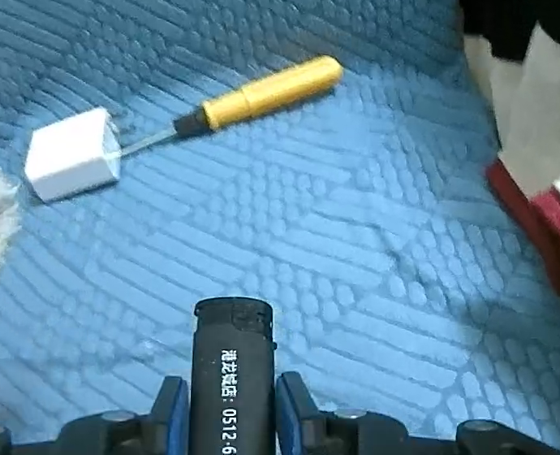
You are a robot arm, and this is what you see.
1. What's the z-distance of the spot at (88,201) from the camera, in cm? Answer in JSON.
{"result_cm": 35.9}
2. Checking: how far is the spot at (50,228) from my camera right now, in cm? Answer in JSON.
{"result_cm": 34.4}
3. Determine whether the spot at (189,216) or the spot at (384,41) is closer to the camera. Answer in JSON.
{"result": "spot at (189,216)"}
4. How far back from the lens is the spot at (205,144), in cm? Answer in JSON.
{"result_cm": 38.4}
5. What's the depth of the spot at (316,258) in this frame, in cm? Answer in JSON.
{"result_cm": 30.6}
